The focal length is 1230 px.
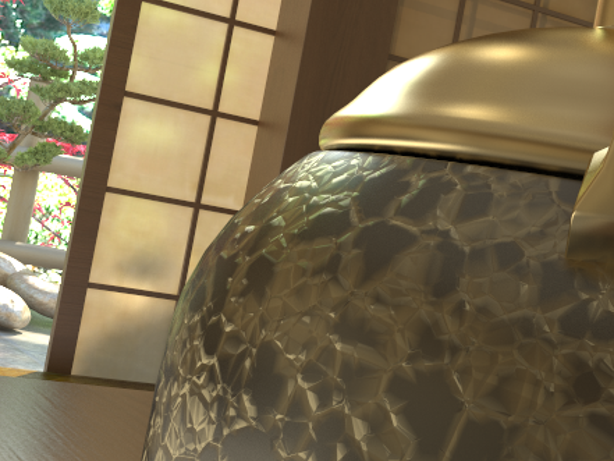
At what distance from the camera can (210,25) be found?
3267mm

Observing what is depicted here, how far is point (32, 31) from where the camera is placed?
9.21 m

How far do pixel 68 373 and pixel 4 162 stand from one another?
6.85ft

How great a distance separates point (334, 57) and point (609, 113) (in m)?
3.05

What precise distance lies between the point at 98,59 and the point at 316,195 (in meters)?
4.93

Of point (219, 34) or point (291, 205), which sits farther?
point (219, 34)

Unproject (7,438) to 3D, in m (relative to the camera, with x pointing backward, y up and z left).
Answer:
(-0.63, -0.10, 0.15)

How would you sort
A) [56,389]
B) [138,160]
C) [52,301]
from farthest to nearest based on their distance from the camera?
1. [52,301]
2. [138,160]
3. [56,389]

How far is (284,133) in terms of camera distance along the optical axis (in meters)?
3.18

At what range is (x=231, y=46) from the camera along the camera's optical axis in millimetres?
3299

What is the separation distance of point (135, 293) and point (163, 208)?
233 mm

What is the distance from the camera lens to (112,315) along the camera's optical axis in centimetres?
322

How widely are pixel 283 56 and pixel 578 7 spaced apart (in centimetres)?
99

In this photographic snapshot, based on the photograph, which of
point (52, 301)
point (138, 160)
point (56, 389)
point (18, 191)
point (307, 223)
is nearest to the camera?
point (307, 223)

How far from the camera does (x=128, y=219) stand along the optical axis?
3.21m

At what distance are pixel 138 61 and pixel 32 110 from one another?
175 cm

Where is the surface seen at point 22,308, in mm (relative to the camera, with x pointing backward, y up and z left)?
(-4551, -284, 1038)

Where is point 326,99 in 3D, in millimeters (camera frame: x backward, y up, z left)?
(-3210, 342, -51)

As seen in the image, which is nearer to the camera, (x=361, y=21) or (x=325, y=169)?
(x=325, y=169)

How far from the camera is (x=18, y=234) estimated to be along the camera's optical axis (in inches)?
223

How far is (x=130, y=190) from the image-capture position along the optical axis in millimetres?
3208

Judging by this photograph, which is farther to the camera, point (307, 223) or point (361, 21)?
point (361, 21)

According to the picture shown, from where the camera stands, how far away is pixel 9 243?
5.58m
